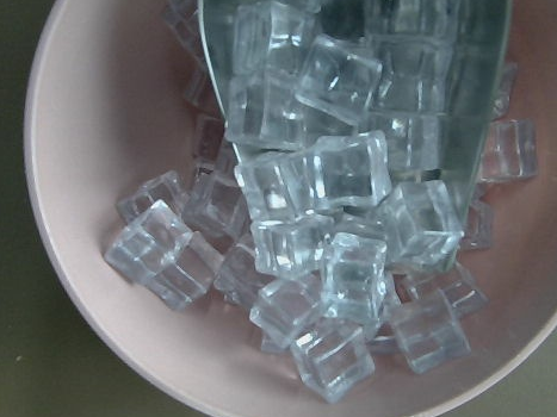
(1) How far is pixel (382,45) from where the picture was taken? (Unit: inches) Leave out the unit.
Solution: 8
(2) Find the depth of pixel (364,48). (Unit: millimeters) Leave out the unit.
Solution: 194
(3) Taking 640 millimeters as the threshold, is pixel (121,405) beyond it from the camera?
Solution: No
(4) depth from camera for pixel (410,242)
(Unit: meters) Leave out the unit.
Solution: 0.19
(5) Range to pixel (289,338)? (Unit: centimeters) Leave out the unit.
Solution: 21
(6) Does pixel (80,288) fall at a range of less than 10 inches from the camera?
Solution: Yes
